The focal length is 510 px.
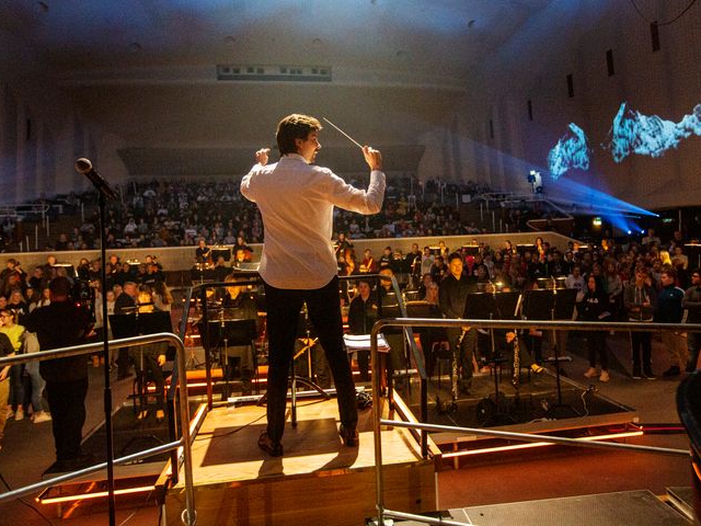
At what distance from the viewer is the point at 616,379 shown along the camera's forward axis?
25.9 ft

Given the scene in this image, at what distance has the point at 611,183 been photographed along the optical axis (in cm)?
1928

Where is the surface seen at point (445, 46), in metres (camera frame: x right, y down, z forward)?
(4.66, -10.65, 25.07)

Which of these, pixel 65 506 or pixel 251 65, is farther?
pixel 251 65

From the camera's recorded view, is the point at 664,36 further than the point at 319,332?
Yes

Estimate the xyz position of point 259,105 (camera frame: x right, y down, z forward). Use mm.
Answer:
(-5019, -8614, 27816)

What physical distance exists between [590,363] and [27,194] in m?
22.8

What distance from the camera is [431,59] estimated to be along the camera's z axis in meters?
26.5

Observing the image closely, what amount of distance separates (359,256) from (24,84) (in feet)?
54.9

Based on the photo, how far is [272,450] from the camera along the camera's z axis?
107 inches

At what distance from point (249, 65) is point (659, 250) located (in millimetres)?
20419

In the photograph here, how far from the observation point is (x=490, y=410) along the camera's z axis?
645 centimetres

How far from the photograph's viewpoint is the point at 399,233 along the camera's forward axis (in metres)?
20.2

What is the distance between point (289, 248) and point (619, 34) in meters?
20.0

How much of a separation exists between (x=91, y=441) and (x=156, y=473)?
4.32ft

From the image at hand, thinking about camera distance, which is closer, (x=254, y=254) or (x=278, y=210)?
(x=278, y=210)

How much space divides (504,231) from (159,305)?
51.9 ft

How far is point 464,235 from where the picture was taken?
754 inches

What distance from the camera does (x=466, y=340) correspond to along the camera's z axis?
719 cm

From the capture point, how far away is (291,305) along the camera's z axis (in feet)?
8.32

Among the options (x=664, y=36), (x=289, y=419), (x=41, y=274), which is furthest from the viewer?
(x=664, y=36)

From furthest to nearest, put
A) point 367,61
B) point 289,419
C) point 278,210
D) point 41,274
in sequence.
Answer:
point 367,61 → point 41,274 → point 289,419 → point 278,210

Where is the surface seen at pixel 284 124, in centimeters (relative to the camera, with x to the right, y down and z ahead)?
(-34, -70, 258)
